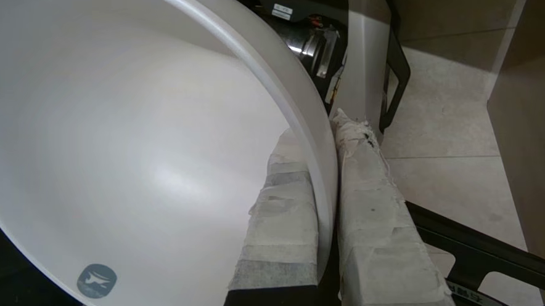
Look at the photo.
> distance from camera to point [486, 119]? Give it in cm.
95.1 cm, roughly.
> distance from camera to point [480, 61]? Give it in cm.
87.8 cm, roughly.
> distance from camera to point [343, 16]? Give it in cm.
74.8 cm, roughly.
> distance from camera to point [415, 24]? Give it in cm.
88.1 cm, roughly.
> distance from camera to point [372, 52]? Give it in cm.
75.6 cm, roughly.
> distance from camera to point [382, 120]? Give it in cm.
89.4 cm, roughly.
